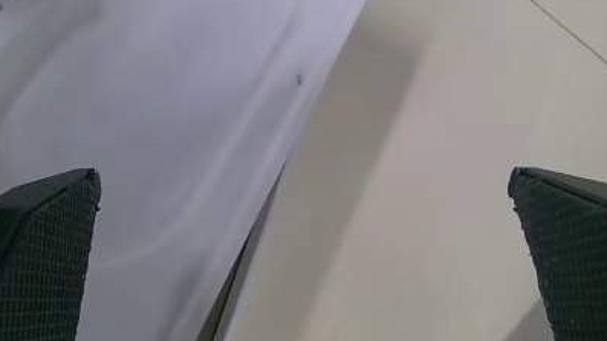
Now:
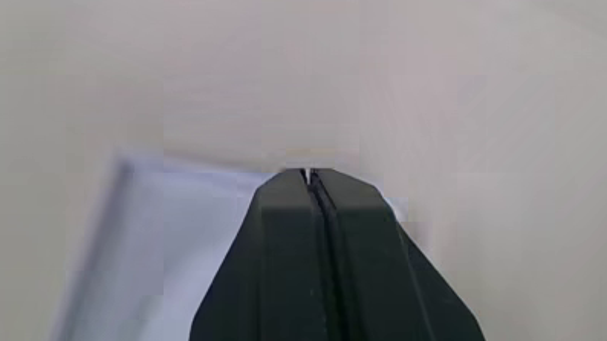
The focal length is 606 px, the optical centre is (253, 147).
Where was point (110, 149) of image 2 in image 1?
out of view
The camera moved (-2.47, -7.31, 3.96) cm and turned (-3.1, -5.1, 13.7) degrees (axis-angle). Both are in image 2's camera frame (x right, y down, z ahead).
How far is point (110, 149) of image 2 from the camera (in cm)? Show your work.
In image 1: out of view, so can't triangulate
Depth by eye ≈ 19.8 cm
